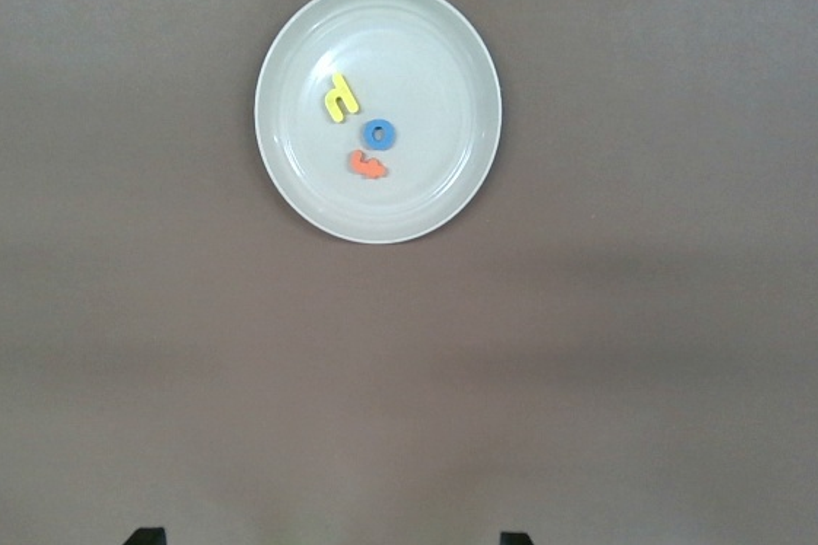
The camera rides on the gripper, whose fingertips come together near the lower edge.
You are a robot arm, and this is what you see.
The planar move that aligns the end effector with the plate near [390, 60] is 2.5 centimeters to the right and 24.9 centimeters up.
